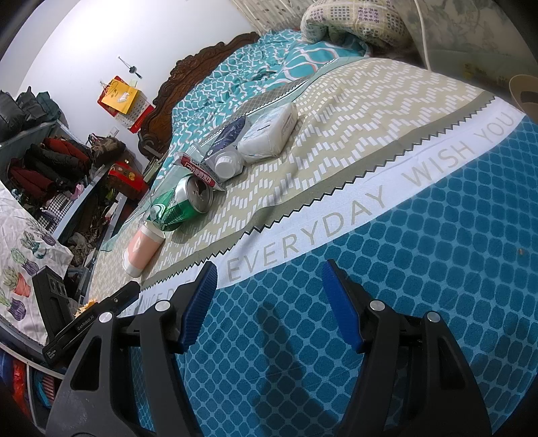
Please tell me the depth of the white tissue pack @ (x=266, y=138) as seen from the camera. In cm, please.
23.5 cm or so.
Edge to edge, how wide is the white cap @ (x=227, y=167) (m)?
Probably around 0.034 m.
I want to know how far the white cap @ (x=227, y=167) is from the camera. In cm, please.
Close to 26.1 cm.
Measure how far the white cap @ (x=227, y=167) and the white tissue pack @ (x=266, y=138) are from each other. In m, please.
roughly 0.064 m
